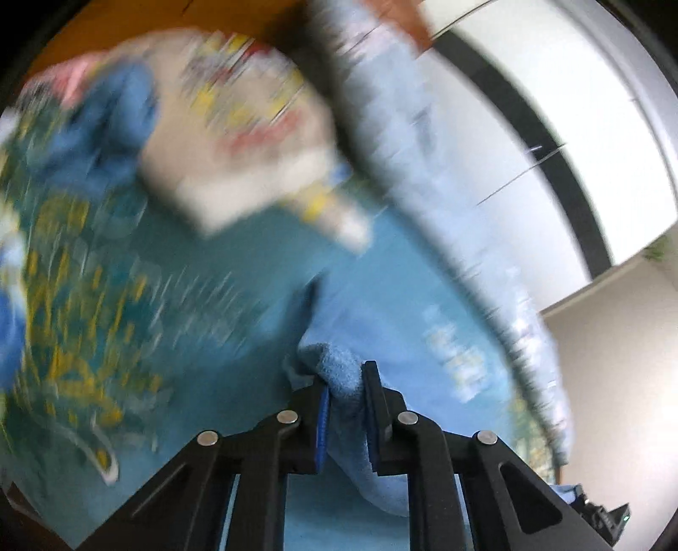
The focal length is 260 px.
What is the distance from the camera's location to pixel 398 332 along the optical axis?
365 millimetres

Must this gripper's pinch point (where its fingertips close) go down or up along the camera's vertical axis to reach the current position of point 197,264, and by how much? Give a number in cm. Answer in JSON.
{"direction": "up", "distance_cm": 6.6}

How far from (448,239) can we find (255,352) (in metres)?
0.501

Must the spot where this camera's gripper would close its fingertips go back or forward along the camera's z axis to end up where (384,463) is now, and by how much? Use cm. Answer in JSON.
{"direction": "back", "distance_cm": 6.6}

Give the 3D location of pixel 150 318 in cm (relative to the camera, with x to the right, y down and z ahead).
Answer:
(-14.8, 1.5, 16.0)

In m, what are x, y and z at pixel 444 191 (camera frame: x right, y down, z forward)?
(0.291, -0.308, 0.665)

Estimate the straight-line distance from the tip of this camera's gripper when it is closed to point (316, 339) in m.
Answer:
0.128

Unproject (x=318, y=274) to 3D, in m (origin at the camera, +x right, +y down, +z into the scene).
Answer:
(-0.030, -0.028, 0.309)

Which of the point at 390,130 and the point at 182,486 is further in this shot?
the point at 390,130

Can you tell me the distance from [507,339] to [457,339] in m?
0.247

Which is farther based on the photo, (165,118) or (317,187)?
(317,187)

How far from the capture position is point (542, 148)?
1.081 m

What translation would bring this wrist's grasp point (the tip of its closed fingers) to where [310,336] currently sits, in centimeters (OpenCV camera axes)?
(-3.2, 0.2, 12.1)

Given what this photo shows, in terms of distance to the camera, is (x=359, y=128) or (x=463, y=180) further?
(x=463, y=180)

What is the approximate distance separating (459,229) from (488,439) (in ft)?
2.208

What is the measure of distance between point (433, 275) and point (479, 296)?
0.485 feet

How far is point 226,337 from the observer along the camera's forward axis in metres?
0.199

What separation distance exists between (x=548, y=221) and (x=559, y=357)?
6.101ft

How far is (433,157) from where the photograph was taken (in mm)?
744

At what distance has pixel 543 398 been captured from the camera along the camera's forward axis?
63.1 cm

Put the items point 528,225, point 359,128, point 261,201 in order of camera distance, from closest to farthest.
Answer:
point 261,201 → point 359,128 → point 528,225

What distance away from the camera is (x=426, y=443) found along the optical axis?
64 mm

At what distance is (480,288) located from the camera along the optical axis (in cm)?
57.4

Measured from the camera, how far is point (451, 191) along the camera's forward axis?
0.730 metres

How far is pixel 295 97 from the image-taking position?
0.300 m

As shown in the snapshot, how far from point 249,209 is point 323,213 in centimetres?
11.9

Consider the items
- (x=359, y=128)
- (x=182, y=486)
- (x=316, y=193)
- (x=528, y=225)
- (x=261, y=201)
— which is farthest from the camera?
(x=528, y=225)
